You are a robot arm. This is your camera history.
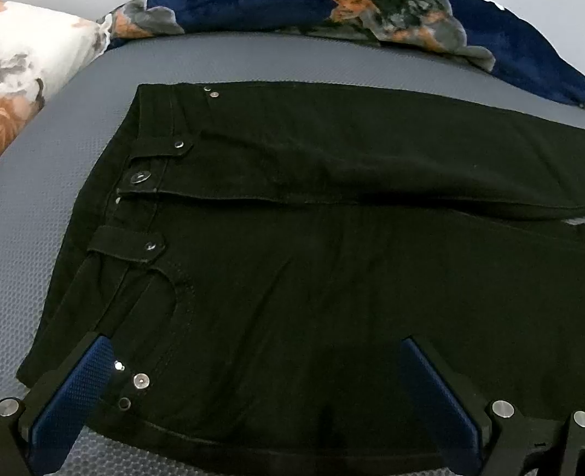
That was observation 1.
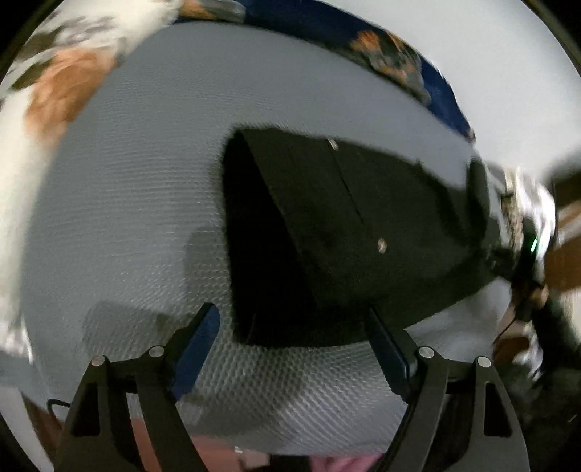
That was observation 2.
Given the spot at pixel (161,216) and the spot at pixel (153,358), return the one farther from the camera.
The spot at pixel (161,216)
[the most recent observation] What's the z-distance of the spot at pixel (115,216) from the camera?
Approximately 0.130 m
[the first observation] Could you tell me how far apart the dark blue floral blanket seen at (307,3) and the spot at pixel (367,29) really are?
Approximately 0.103 m
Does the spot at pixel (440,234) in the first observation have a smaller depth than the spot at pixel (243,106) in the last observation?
No
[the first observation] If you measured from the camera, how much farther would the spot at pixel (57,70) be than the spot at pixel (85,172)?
Approximately 0.097 m
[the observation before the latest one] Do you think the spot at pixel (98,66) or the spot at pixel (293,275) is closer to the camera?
The spot at pixel (293,275)
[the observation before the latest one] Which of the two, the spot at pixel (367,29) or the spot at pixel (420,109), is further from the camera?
The spot at pixel (367,29)
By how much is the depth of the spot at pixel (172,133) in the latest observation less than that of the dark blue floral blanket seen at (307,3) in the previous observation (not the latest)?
0.259 m
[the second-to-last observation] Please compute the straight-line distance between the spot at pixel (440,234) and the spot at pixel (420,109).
Approximately 0.187 m
